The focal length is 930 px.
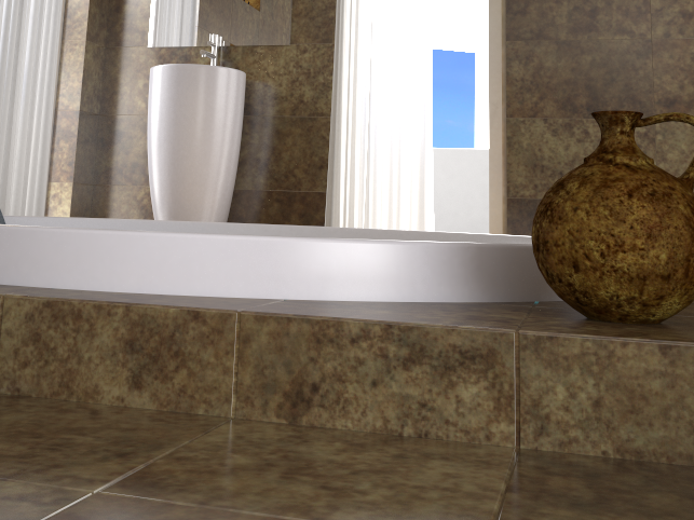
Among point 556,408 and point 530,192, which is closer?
point 556,408

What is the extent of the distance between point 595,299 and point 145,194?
3.74m

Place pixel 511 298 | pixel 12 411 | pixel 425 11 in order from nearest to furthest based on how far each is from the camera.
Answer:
pixel 12 411 < pixel 511 298 < pixel 425 11

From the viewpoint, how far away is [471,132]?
2039 centimetres

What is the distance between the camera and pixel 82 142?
4.62 meters

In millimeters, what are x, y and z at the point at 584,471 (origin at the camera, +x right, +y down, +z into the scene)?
(236, 202, 1027)

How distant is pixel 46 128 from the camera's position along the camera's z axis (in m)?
4.19

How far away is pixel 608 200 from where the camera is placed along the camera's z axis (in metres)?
1.19

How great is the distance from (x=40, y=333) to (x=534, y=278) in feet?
2.45

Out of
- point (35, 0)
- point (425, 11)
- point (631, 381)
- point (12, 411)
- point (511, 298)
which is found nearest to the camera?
point (631, 381)

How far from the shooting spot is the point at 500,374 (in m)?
1.12

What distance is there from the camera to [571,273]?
1.22 m

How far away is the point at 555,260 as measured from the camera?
4.04 ft

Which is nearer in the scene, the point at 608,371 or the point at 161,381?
the point at 608,371

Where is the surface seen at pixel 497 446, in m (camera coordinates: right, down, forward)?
(0.16, 0.20, 1.12)

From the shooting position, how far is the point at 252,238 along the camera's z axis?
4.49 ft

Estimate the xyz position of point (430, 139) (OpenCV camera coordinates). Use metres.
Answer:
(0.39, -0.55, 4.34)

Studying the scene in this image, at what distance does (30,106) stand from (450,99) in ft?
55.0

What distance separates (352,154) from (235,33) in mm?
872

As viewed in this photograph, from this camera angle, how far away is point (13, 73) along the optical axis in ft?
12.8

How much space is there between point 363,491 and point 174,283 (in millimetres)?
546

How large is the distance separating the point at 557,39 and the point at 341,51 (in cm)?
101

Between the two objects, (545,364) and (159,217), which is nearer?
(545,364)
